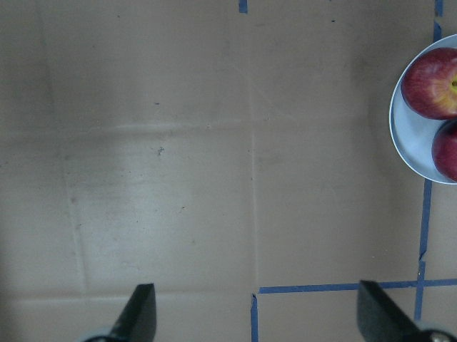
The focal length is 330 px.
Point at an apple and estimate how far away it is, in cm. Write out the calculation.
Location: (429, 83)
Edge pixels: (429, 51), (429, 117)
Apparent size = 117 - 51 = 66 px
Actual size ≈ 7.2 cm
Distance from the camera = focal length * actual size / apparent size = 330 * 7.2 / 66 = 36.0 cm
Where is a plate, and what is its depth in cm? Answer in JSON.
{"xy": [413, 132], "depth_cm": 41.8}
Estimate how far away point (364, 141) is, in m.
0.426
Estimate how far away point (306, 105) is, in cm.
41.7
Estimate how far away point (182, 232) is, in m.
0.453
